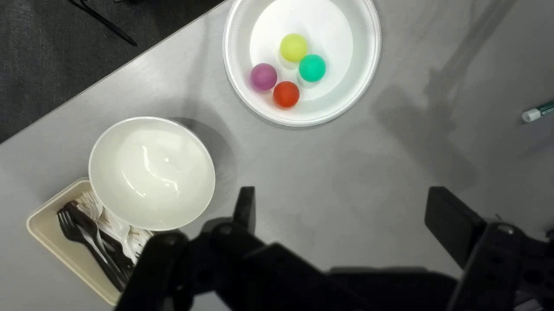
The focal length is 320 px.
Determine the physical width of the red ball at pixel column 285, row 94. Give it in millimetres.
39

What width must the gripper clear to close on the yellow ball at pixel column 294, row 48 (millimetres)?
39

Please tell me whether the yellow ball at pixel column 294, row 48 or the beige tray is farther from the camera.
beige tray

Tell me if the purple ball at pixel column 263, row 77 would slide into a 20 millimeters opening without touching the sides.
nope

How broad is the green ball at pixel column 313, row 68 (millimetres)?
39

